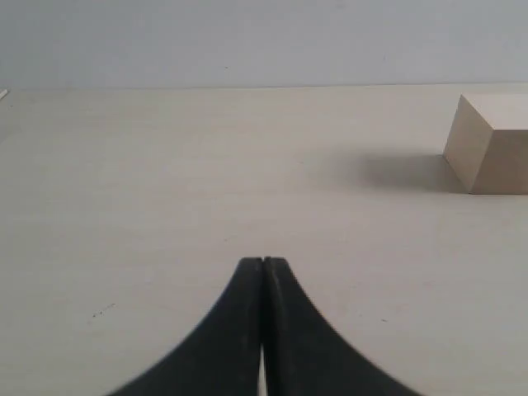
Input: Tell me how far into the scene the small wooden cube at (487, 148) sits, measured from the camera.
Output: ~40 centimeters
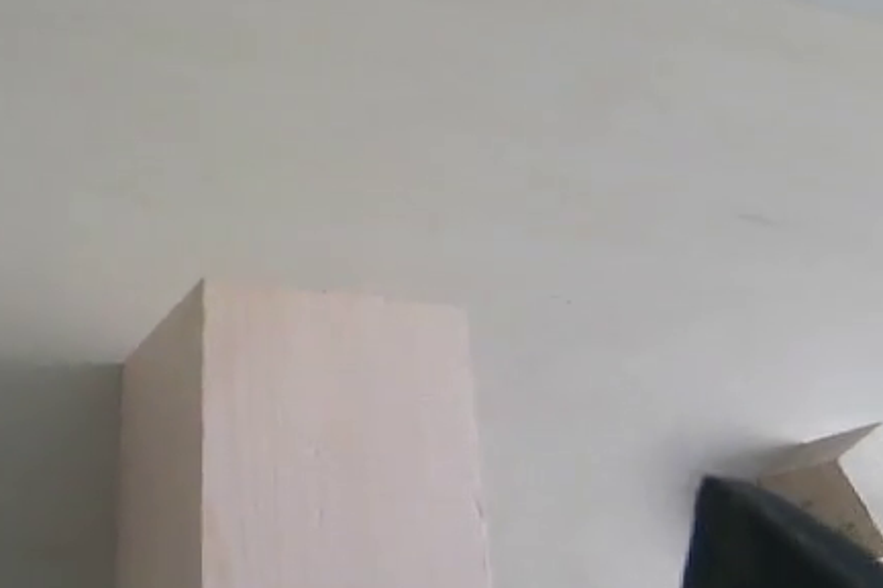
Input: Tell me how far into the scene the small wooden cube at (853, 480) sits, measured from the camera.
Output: ~39 centimeters
